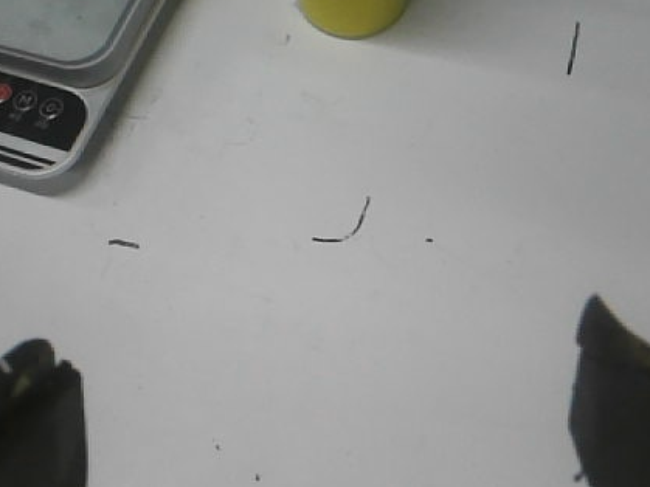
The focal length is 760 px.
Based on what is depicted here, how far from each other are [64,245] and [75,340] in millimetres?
48

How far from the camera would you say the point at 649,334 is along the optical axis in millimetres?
351

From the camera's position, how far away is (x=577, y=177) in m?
0.385

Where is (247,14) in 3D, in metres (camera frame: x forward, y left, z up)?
(0.429, 0.044, 0.131)

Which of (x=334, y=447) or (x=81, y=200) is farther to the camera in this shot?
(x=81, y=200)

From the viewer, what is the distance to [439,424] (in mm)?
335

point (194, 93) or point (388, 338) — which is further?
point (194, 93)

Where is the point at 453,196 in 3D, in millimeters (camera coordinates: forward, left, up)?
(382, -64, 24)

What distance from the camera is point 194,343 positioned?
0.350 metres

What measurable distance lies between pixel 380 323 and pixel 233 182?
10.3 cm

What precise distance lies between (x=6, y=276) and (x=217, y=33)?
0.173 metres

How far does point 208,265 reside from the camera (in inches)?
14.39

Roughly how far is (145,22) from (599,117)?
245 mm

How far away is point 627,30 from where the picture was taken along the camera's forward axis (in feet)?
1.395

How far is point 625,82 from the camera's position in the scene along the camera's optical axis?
41.0 centimetres

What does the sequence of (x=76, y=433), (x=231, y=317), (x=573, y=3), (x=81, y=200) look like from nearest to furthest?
1. (x=76, y=433)
2. (x=231, y=317)
3. (x=81, y=200)
4. (x=573, y=3)

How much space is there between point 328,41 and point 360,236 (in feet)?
0.400

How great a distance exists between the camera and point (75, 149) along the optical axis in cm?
36.7

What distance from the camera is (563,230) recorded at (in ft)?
1.225

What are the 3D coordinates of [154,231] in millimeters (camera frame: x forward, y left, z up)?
(373, 84, 6)

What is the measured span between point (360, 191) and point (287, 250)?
48 millimetres

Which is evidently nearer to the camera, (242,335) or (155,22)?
(242,335)

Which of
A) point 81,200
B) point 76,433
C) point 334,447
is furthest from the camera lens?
point 81,200
